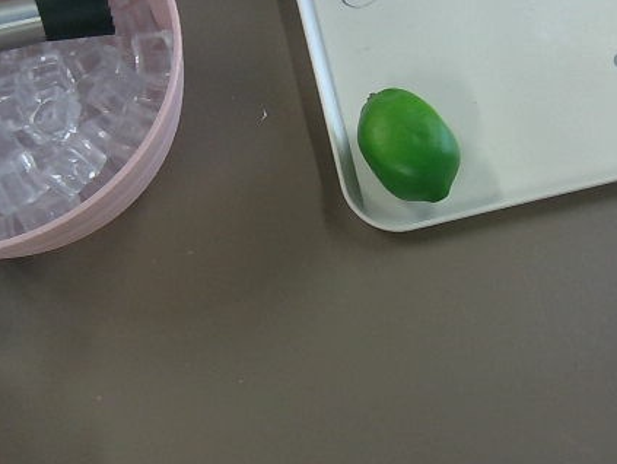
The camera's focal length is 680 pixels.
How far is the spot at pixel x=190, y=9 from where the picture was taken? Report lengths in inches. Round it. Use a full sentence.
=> The depth of the spot at pixel x=190, y=9 is 18 inches.
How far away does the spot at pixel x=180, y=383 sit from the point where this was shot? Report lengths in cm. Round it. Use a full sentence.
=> The distance between the lens and the spot at pixel x=180, y=383 is 38 centimetres.
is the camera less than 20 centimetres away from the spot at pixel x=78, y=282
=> No
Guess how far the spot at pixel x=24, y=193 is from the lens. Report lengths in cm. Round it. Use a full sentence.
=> The spot at pixel x=24, y=193 lies at roughly 34 centimetres from the camera.
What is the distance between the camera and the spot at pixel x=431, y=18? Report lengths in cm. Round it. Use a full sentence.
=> Seen from the camera, the spot at pixel x=431, y=18 lies at a depth of 43 centimetres.
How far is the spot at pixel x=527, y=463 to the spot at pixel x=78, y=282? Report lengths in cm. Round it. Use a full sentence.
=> The estimated distance from the spot at pixel x=78, y=282 to the spot at pixel x=527, y=463 is 27 centimetres.
